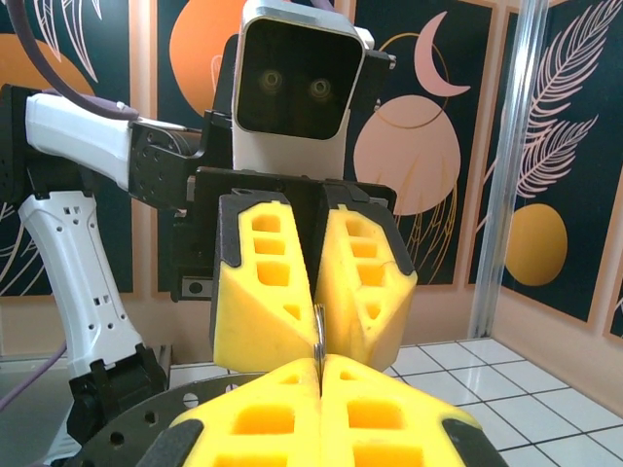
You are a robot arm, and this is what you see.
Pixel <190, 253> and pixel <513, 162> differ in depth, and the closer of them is pixel <190, 253>.
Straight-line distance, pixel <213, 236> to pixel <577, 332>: 81.1 centimetres.
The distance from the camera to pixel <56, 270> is 39.5 centimetres.
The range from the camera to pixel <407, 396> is 7.0 centimetres.
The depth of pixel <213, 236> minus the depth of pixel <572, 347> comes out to -57.3 centimetres.
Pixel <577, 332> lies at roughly 73.0 centimetres from the camera.
